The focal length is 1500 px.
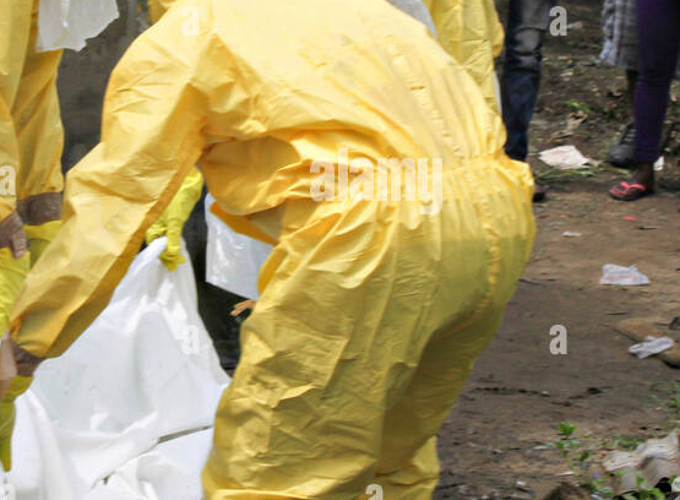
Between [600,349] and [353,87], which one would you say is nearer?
[353,87]

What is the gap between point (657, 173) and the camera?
696cm

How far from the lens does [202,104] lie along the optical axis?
2.59 m

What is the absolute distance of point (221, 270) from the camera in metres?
4.09

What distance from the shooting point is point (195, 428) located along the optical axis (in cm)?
355

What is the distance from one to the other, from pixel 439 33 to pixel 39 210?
1315 millimetres

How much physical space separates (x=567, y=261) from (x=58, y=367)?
281cm

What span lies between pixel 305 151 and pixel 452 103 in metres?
0.34

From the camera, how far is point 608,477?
3.88 meters

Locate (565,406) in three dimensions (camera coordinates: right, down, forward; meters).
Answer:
(0.69, 0.48, 4.58)

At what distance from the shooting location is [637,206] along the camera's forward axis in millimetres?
6489

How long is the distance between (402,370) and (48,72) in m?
1.53

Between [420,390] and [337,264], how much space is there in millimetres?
426

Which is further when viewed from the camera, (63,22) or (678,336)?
(678,336)

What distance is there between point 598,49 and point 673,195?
232 centimetres

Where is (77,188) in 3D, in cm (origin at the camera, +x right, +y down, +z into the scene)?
(-44, -10, 254)

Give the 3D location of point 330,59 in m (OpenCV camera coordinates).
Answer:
(-0.02, -0.33, 2.61)

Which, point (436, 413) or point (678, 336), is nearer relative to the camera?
point (436, 413)

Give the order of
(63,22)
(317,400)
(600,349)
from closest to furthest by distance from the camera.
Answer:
(317,400) < (63,22) < (600,349)

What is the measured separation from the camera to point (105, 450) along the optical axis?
11.2ft

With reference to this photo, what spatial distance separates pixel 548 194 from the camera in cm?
671

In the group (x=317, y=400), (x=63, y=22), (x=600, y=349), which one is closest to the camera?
(x=317, y=400)

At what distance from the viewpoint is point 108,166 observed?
251cm
